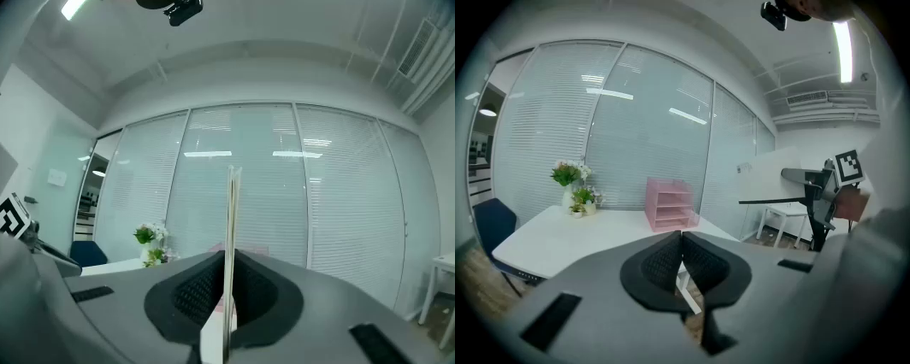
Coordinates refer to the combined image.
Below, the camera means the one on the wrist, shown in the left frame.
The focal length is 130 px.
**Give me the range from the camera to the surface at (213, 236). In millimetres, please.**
894 millimetres.

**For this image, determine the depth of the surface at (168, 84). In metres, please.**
1.769 metres.

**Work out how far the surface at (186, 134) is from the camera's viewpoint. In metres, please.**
1.265 metres.

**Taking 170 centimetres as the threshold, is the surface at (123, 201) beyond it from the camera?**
No.

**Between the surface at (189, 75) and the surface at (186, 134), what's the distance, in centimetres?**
140.1 centimetres.

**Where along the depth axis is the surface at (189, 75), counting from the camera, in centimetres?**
174.6 centimetres.

